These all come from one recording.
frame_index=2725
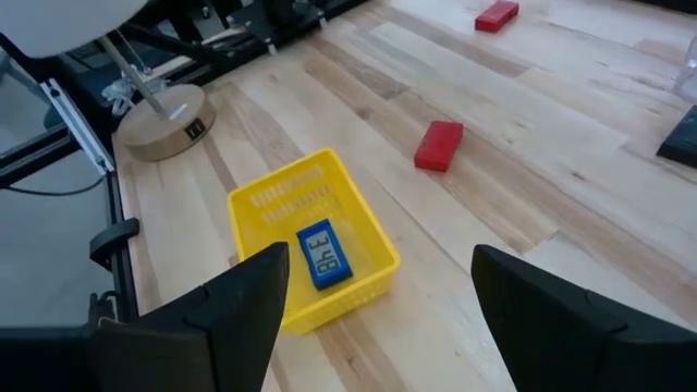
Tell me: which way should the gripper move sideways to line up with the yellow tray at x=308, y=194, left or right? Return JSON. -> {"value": "left"}
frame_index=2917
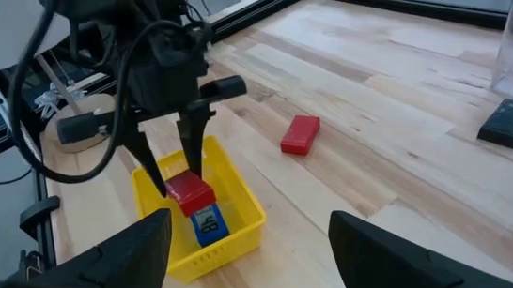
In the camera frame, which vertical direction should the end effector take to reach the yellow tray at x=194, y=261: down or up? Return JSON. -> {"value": "down"}
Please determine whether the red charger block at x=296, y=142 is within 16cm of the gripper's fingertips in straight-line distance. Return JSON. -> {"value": false}
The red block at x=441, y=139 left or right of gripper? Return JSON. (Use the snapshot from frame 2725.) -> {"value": "right"}
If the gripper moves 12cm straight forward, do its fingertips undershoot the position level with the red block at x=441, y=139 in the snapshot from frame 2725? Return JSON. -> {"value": true}
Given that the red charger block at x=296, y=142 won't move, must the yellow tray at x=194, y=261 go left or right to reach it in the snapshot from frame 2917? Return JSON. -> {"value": "right"}
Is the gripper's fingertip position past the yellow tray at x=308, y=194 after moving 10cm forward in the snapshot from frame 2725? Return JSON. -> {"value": false}
